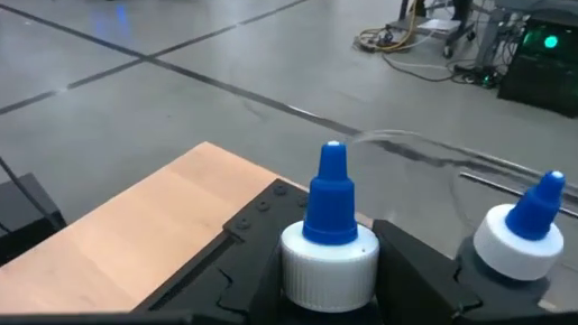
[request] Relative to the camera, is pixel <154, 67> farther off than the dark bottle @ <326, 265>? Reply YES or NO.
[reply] YES
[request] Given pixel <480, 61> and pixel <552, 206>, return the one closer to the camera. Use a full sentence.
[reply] In the comparison between pixel <480, 61> and pixel <552, 206>, the closer to the camera is pixel <552, 206>.
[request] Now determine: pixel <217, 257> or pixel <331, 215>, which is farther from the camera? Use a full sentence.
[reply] Of the two, pixel <217, 257> and pixel <331, 215>, the farther is pixel <217, 257>.
